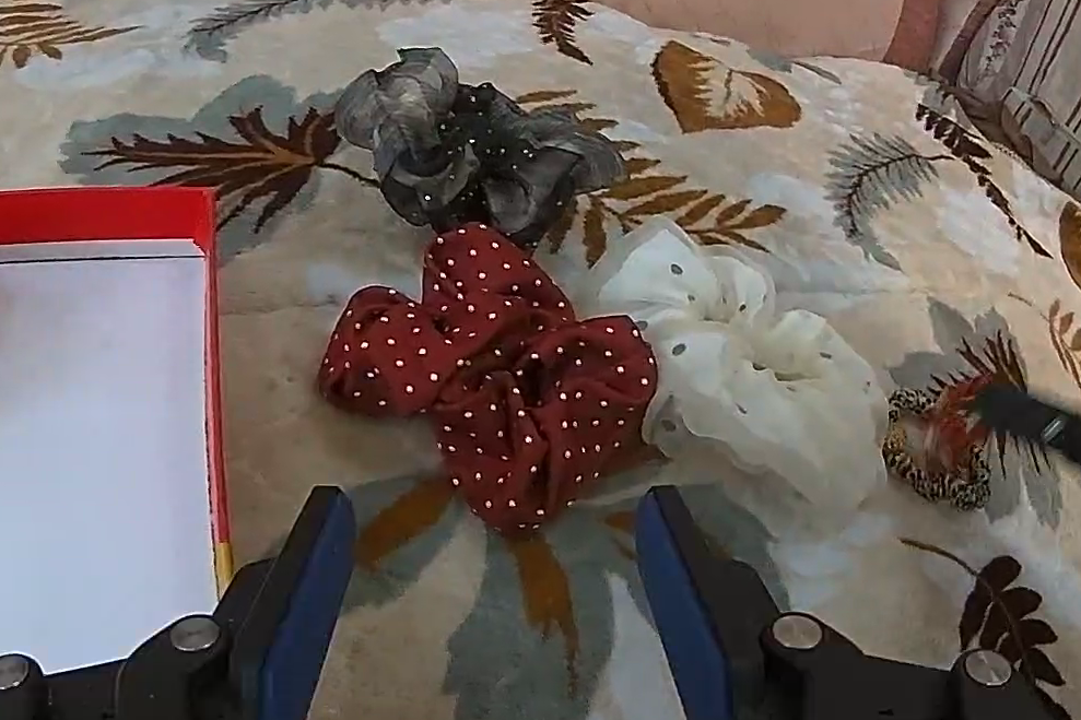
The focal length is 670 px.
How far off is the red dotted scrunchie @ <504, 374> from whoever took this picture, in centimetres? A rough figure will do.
Around 18 cm.
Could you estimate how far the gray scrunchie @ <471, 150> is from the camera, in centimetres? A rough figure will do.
Around 23 cm.
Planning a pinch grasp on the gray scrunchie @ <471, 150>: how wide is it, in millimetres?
It measures about 89 mm.
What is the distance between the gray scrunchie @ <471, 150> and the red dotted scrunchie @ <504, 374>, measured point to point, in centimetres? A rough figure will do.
approx 9 cm
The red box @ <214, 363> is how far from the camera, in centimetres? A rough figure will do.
I'd say 16 cm.
